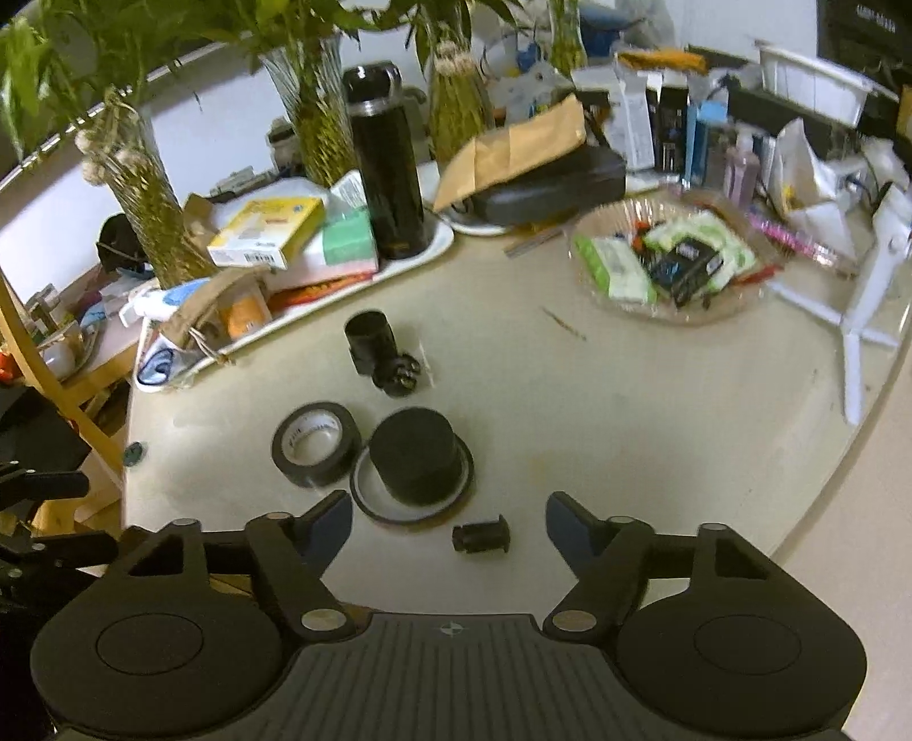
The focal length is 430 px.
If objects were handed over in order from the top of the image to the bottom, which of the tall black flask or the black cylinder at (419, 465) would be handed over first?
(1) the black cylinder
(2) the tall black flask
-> (2)
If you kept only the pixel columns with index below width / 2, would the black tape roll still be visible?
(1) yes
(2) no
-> (1)
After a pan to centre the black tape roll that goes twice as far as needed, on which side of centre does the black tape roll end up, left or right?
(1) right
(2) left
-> (1)
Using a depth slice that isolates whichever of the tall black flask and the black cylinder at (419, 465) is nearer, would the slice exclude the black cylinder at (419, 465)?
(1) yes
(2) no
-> (2)
